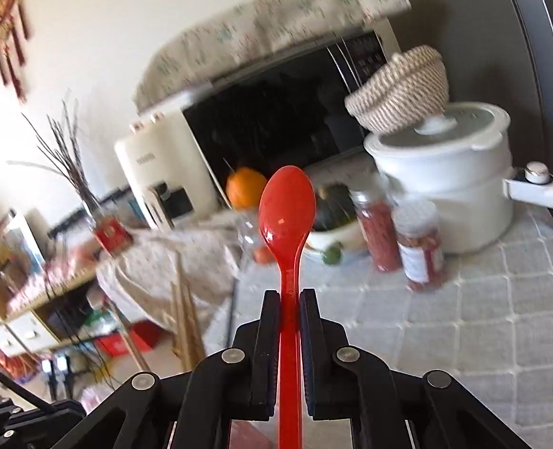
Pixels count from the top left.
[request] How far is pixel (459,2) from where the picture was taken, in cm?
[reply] 37.1 centimetres
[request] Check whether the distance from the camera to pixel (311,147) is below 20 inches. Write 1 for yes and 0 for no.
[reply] 0
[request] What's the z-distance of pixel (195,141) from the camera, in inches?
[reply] 23.3 inches
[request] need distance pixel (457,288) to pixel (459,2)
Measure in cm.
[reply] 54.9 centimetres
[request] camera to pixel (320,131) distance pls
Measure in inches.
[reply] 23.5 inches
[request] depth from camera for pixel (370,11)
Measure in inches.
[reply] 17.3 inches
